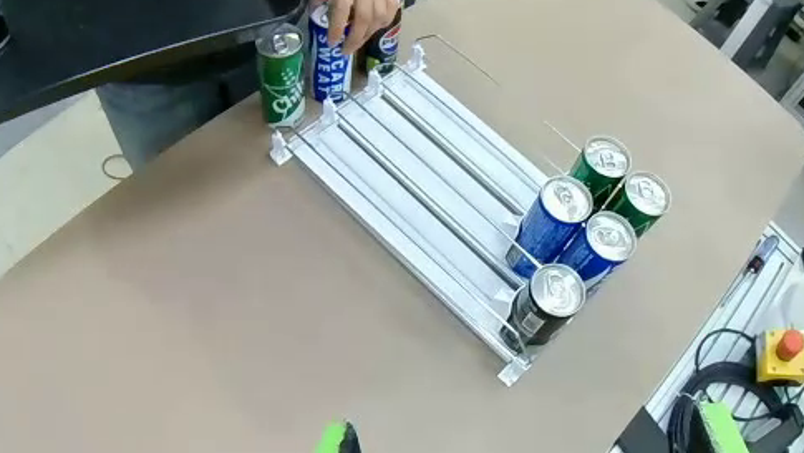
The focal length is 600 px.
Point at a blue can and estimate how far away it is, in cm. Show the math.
Position in the image: (556, 216)
Opposite edges: (528, 212), (567, 240)
Size in the image = √((567 - 528)² + (240 - 212)²) = 48 px
True size ≈ 4.7 cm
Distance from the camera = focal length × true size / size in the image = 600 × 4.7 / 48 = 58.8 cm
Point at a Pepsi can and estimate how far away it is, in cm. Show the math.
Position in the image: (604, 244)
Opposite edges: (579, 273), (626, 219)
Size in the image = √((626 - 579)² + (273 - 219)²) = 72 px
True size ≈ 6.9 cm
Distance from the camera = focal length × true size / size in the image = 600 × 6.9 / 72 = 57.5 cm
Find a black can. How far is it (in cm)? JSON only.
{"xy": [378, 53], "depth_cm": 69.8}
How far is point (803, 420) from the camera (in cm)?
80.2
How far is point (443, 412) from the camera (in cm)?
59.7
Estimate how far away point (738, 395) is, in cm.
85.9
